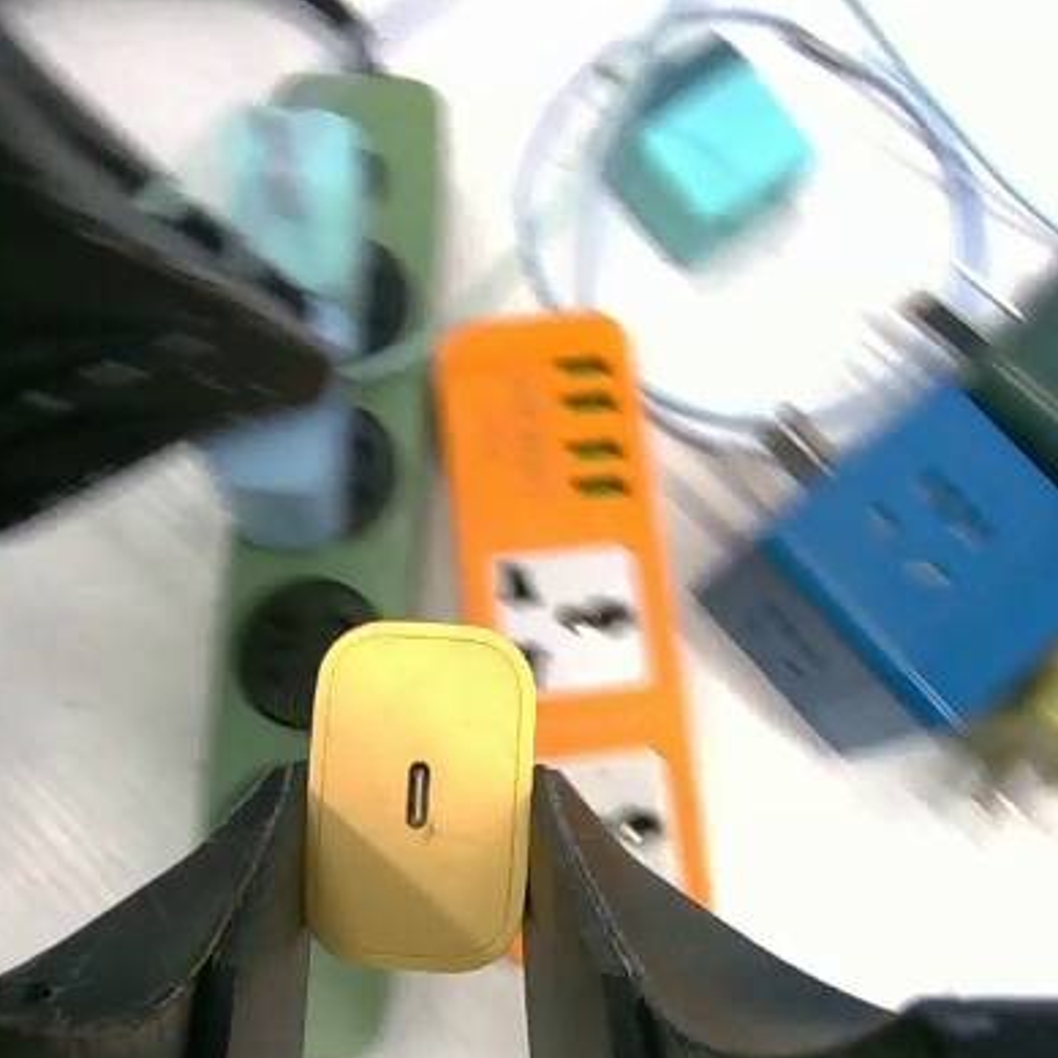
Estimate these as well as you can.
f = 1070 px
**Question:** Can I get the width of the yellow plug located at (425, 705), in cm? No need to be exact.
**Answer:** ~3 centimetres

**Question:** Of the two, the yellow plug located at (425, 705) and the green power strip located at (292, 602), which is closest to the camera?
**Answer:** The yellow plug

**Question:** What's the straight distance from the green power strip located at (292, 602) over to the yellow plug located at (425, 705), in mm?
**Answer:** ~120 millimetres

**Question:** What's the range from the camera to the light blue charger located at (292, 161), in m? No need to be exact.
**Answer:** ~0.22 metres

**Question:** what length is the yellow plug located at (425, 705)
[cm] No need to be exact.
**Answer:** ~4 centimetres

